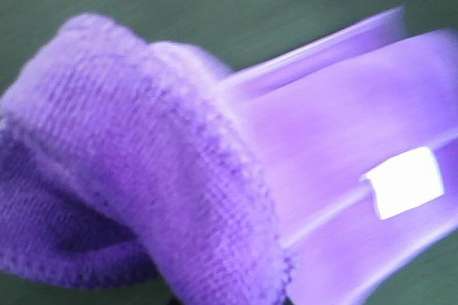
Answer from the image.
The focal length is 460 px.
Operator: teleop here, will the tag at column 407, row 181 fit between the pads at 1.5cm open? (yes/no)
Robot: no
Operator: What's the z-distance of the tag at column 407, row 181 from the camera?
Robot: about 26.3cm
